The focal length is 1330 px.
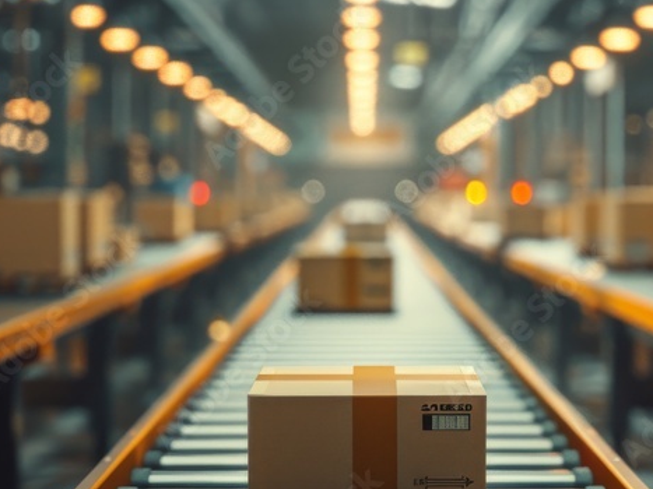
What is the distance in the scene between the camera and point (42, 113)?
28.3m

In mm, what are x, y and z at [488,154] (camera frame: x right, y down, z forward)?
(3948, -2192, 32246)

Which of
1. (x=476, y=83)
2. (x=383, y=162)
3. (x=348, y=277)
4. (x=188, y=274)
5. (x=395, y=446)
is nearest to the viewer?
(x=395, y=446)

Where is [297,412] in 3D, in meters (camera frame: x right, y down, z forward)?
(-0.07, 0.39, 3.09)

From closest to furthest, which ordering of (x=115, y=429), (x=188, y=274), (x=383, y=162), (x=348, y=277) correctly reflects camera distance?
(x=348, y=277)
(x=115, y=429)
(x=188, y=274)
(x=383, y=162)

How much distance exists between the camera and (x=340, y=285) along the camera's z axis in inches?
341

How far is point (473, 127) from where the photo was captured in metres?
35.3

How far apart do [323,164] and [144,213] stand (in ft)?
122

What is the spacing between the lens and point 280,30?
38.0 metres

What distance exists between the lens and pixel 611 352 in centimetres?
952

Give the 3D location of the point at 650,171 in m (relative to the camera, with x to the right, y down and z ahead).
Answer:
(6.60, -1.49, 26.85)

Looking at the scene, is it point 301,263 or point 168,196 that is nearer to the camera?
point 301,263

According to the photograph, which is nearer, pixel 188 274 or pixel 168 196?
pixel 188 274

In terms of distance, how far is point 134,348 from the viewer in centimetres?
1535

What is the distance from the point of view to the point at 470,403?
308cm

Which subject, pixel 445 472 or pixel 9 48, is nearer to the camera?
pixel 445 472

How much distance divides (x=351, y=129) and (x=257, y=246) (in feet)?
93.3

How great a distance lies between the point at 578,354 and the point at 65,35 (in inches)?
266

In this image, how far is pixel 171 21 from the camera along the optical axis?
17930mm

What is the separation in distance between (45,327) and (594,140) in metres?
21.6

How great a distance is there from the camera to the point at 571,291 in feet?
35.6

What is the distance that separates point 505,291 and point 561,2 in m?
3.69

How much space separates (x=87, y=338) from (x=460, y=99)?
988 inches
